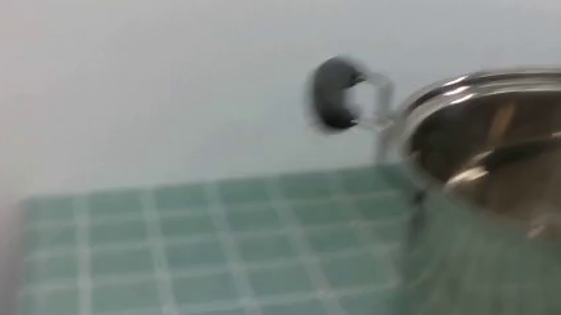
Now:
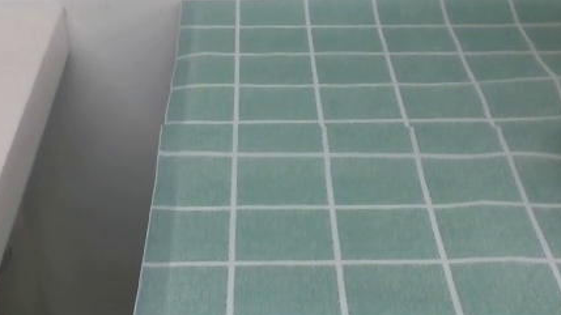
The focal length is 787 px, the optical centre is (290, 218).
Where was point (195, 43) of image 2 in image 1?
[39, 244]
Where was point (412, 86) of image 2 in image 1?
[253, 268]
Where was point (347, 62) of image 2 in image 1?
[192, 247]
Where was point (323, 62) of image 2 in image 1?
[167, 251]
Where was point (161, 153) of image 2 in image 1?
out of view
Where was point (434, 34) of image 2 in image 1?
[271, 213]
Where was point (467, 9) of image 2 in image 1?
[298, 187]
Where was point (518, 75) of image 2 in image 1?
[348, 247]
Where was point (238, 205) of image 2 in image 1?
out of view
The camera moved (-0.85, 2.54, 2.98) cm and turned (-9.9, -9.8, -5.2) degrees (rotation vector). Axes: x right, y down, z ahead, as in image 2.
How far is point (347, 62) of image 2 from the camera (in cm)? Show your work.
Same point in image 1: (192, 247)
Lens distortion: small
Without the rotation = (192, 247) rotated by (9.9, 9.8, 5.2) degrees = (331, 108)
Shift in y = 108 − 62 = 46 px
Pixels from centre = 108 − 218 = -110 px
Depth = (focal length × move down − pixels from centre × move ahead) / shift = (787 × 2.54 − (-110) × 2.98) / 46 = (1998.98 − (-327.8)) / 46 = 2326.78 / 46 = 50.6 cm
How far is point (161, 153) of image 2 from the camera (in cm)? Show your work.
Same point in image 1: out of view, so can't triangulate
Estimated depth ≈ 41.7 cm
